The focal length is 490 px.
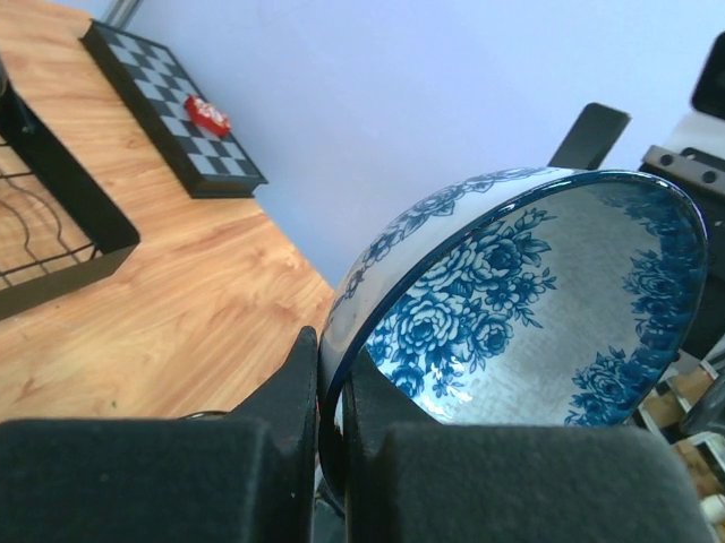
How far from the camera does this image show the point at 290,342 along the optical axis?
0.639 meters

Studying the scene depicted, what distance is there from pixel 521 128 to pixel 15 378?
68.8 centimetres

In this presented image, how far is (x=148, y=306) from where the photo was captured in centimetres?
49.1

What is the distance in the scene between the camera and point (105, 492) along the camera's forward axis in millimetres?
30

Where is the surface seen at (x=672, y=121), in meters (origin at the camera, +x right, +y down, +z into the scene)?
(0.419, -0.203, 0.684)

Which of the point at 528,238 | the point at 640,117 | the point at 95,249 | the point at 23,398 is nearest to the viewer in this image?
the point at 528,238

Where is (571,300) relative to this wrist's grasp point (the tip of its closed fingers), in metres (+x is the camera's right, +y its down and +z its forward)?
(0.077, -0.011, 0.014)

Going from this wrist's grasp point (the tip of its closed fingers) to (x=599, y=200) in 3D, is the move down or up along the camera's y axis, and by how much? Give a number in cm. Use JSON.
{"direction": "up", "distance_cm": 3.9}

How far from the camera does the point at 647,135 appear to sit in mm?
695

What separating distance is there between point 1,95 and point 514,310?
19.42 inches

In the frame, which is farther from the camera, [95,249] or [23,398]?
[95,249]

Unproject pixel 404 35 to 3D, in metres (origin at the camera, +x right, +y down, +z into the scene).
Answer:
(0.062, -0.353, 0.736)

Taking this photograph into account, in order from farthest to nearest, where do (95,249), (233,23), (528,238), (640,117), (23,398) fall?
(233,23), (640,117), (95,249), (23,398), (528,238)

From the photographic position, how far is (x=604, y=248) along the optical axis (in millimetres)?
148

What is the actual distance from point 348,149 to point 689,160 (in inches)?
23.76

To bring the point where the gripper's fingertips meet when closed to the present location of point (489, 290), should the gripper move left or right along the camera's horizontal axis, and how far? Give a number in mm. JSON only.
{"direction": "right", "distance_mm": 51}

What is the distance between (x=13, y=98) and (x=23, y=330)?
21.8 cm

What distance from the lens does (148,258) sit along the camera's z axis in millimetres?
535

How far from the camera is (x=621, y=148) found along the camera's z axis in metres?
0.706

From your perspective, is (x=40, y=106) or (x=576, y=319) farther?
(x=40, y=106)

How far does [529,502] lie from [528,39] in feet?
2.562

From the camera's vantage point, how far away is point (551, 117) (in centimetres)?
71.8

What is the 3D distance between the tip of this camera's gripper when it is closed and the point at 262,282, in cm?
54.4

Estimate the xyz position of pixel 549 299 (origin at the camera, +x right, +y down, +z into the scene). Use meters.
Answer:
(0.061, 0.009, 0.164)

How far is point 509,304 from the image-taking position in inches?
6.54

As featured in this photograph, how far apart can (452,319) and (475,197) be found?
0.065 meters

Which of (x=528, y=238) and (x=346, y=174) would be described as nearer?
(x=528, y=238)
